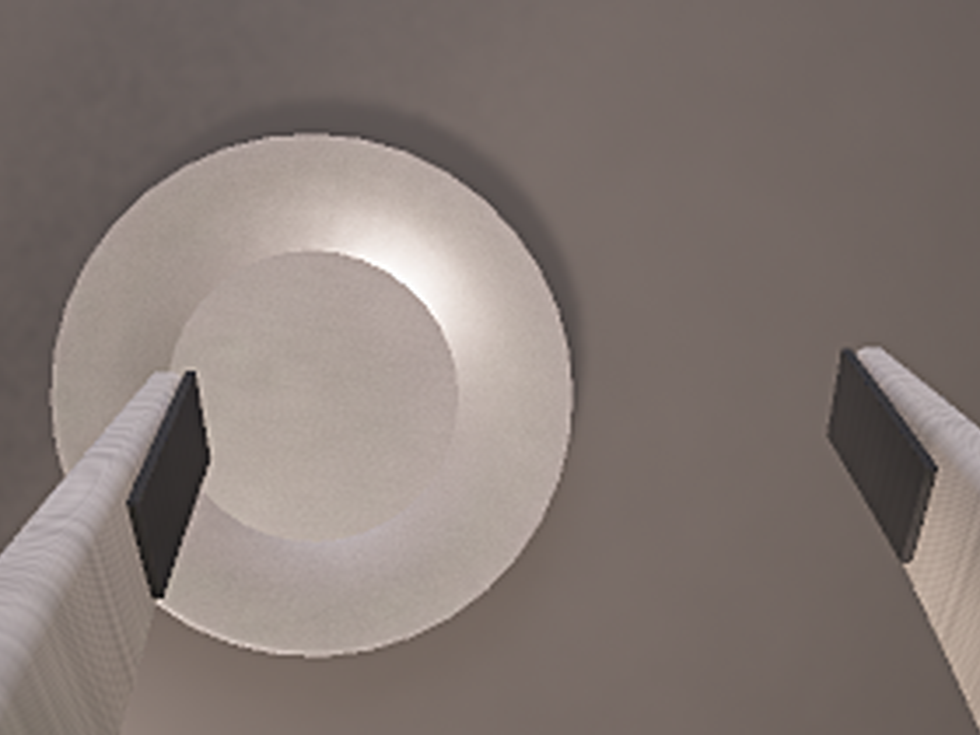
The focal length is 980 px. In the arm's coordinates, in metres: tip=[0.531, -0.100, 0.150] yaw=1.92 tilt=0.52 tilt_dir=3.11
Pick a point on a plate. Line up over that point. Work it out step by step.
Plate: at (330, 386)
Spot straight below the gripper: (362, 370)
Gap right in the image ≈ -0.012 m
Gap up in the image ≈ -0.006 m
Image right, in the arm's axes = (cos(yaw), sin(yaw)) = (cos(1.92), sin(1.92)) = (-0.342, 0.940)
Image up, in the arm's axes = (-sin(yaw), cos(yaw)) = (-0.940, -0.342)
Move = gap right × image right + gap up × image up = -0.012 × (-0.342, 0.940) + (-0.006) × (-0.940, -0.342) = (0.010, -0.009) m
Target = tip + move = (0.531, -0.100) + (0.010, -0.009) = (0.541, -0.109) m
Distance to move = √(0.010² + (-0.009)²) = 0.013 m
Lined up already (within 0.02 m)? 0.013 < 0.02, so yes
